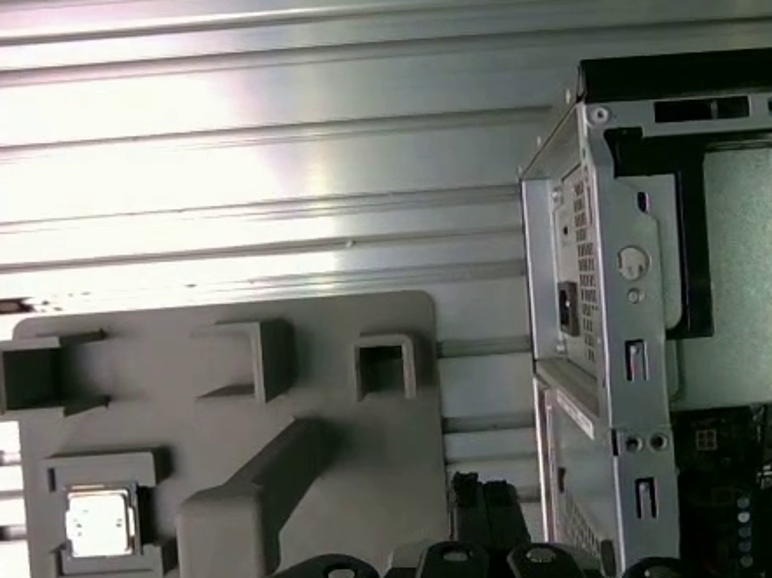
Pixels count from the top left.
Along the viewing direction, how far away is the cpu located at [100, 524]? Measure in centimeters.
34.4 centimeters.
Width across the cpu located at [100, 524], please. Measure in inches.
1.4 inches.
